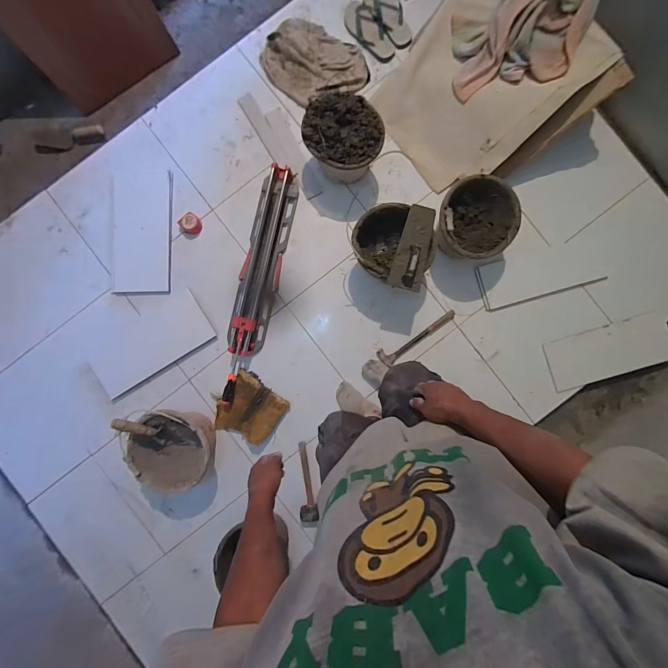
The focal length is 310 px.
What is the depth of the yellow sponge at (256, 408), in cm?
123.6
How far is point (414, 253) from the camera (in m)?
1.015
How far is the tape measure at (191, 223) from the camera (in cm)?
126.0
